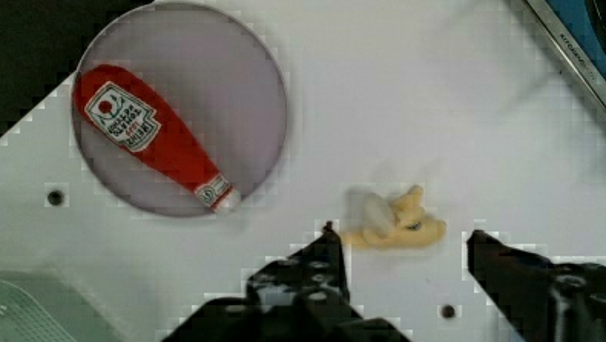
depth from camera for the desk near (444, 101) roughly 55.6cm
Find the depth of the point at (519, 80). roughly 55.1cm
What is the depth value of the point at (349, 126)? roughly 55.8cm
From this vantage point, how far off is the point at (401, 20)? roughly 55.7cm
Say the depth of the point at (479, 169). roughly 55.3cm
